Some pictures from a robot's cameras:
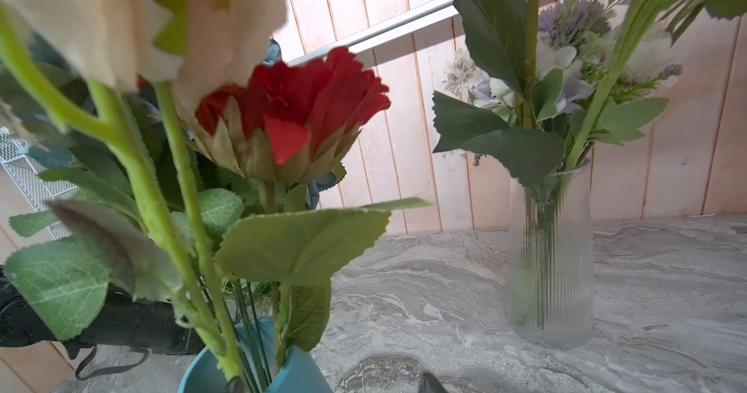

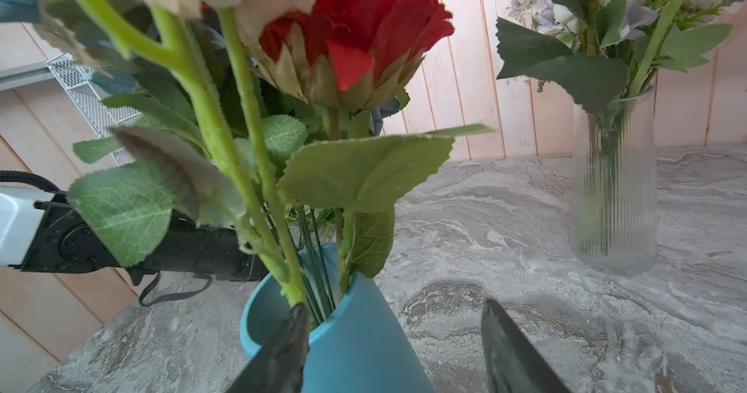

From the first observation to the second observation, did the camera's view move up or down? down
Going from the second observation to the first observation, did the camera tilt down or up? up
